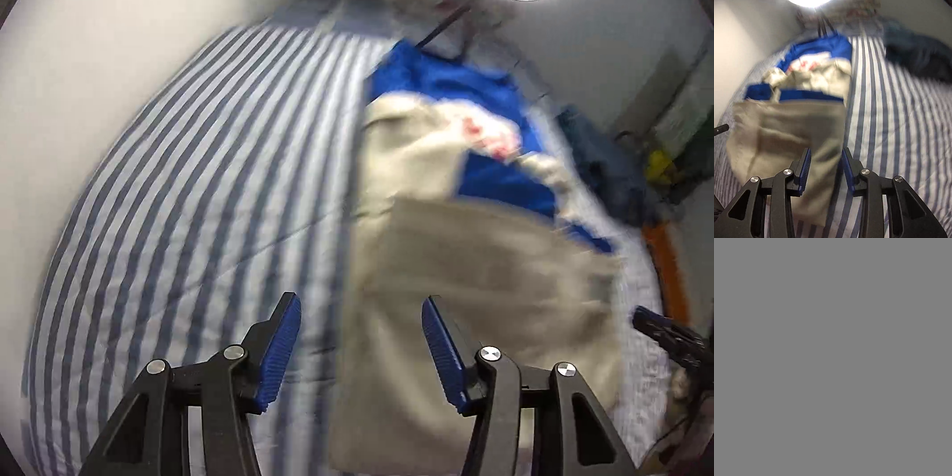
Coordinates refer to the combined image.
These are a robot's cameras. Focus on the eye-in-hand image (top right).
Euclidean distance the surface at (902, 138) to the surface at (891, 127): 1 inch
distance the surface at (734, 94) to the surface at (901, 166): 27 inches
the surface at (809, 192)–the surface at (757, 57) distance: 31 inches
farther object (the surface at (809, 192) | the surface at (757, 57)): the surface at (757, 57)
the surface at (902, 138) compared to the surface at (901, 166), nearer: the surface at (901, 166)
